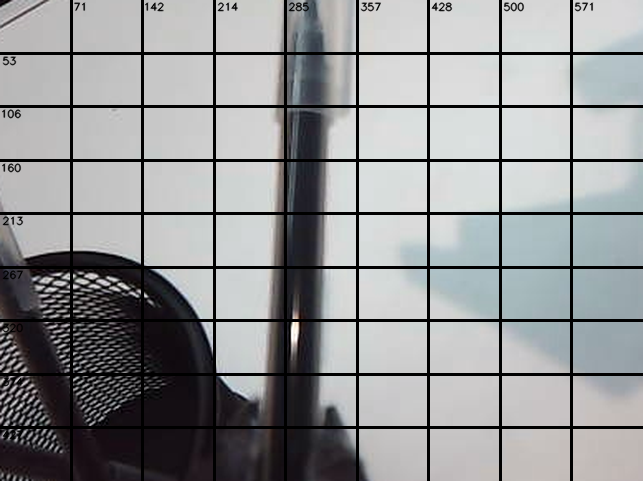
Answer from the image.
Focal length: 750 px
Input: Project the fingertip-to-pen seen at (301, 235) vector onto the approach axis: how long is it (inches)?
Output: 1.0 in
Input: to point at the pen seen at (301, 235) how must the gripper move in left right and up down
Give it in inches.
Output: right: 0.0 in, up: 0.5 in
